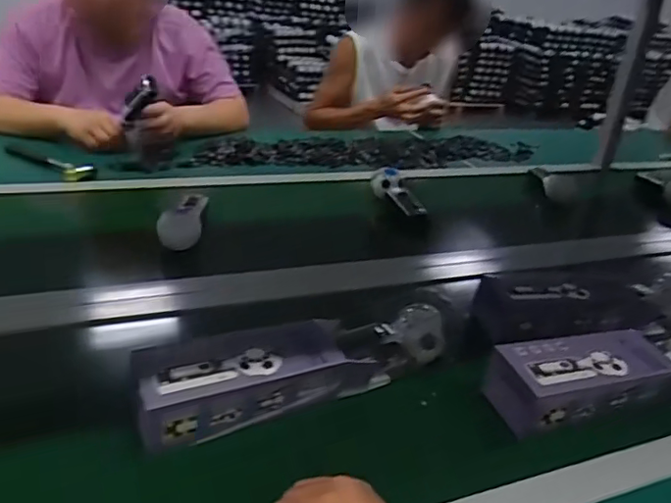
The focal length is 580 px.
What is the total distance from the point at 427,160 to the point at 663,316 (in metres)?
0.669

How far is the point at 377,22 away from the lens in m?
1.849

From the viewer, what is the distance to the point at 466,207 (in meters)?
1.443

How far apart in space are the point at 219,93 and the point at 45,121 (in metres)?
0.390

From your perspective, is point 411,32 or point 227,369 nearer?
point 227,369

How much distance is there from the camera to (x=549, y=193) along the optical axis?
118.7cm

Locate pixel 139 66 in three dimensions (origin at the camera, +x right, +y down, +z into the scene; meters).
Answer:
(-0.440, -0.417, 1.305)

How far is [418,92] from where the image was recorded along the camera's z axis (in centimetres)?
157.2

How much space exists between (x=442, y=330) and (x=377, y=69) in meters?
1.076

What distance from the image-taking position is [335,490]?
1.363ft

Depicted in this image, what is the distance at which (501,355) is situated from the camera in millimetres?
579

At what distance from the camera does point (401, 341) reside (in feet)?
2.104

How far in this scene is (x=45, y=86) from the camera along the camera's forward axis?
4.131ft

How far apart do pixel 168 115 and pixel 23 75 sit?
0.349 m

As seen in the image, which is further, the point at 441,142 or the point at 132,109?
the point at 441,142

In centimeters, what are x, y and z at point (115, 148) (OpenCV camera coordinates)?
(-44.4, -20.8, 117.3)

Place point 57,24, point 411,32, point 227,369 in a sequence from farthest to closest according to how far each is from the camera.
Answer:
point 411,32
point 57,24
point 227,369

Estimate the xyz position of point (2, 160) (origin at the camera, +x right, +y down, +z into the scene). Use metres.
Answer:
(-0.586, -0.161, 1.029)

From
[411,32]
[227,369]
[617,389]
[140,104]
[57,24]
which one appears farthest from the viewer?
[411,32]

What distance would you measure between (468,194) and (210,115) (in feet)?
2.133

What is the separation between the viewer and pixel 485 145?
1.435 meters

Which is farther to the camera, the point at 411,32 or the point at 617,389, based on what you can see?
the point at 411,32

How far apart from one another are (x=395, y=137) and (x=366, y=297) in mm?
786
